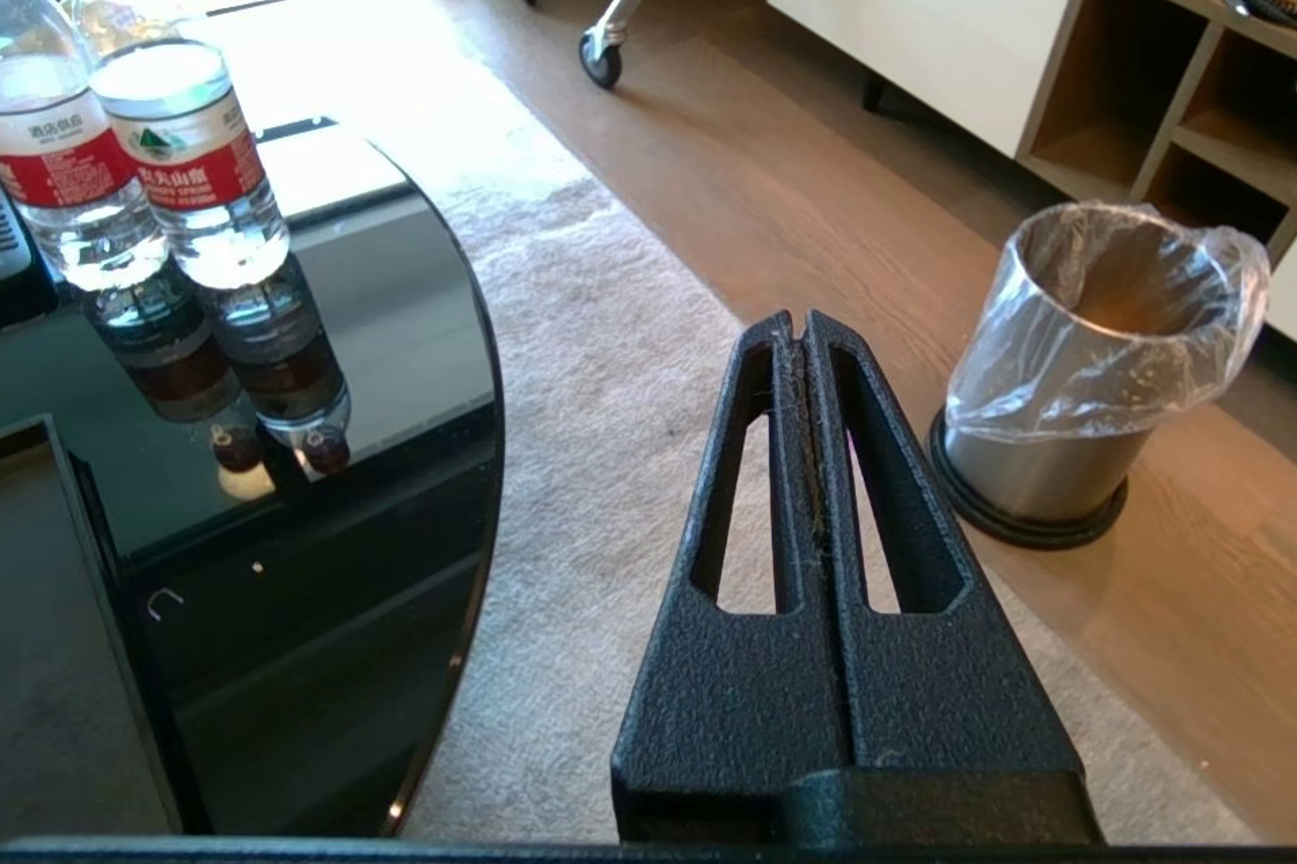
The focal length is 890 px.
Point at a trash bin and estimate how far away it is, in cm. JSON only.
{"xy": [1095, 363], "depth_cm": 75.6}
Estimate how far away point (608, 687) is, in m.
0.828
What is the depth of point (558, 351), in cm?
112.3
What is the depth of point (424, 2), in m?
1.758
